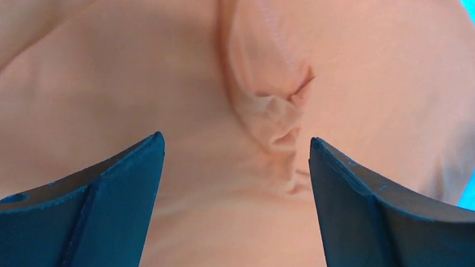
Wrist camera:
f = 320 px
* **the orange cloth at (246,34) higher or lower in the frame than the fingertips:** Higher
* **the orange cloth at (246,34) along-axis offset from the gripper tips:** 0.084 metres
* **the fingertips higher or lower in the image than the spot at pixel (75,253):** Higher
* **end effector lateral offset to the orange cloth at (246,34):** Right by 0.004 metres
